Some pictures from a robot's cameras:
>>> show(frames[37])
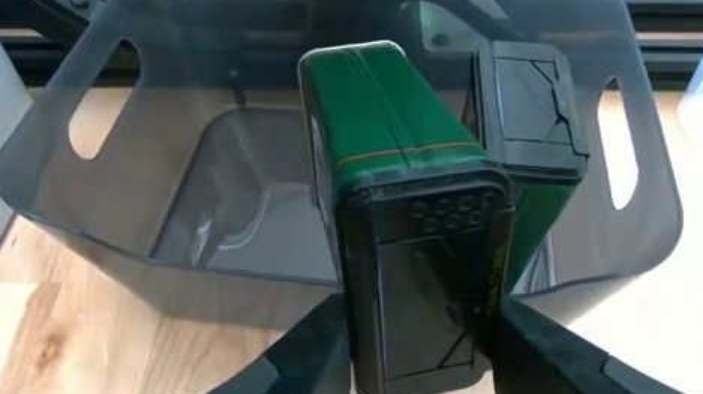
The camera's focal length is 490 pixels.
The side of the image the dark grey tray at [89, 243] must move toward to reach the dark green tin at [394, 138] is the right.
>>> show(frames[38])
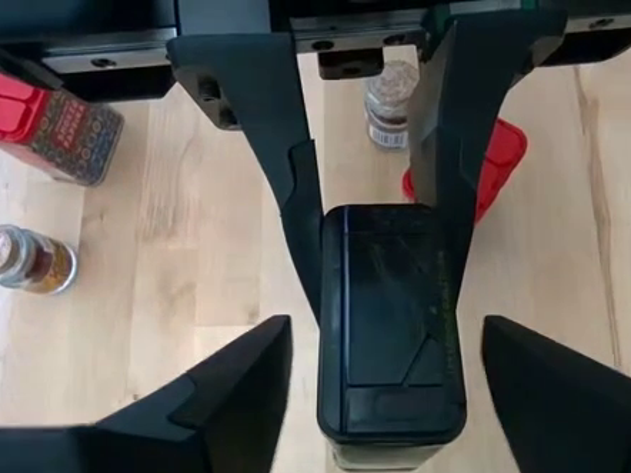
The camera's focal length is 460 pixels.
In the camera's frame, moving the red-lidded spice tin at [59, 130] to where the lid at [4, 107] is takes 1.8 cm left, 0.7 cm up and 2.5 cm back.
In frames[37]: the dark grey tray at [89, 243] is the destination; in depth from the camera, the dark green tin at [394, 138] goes farther
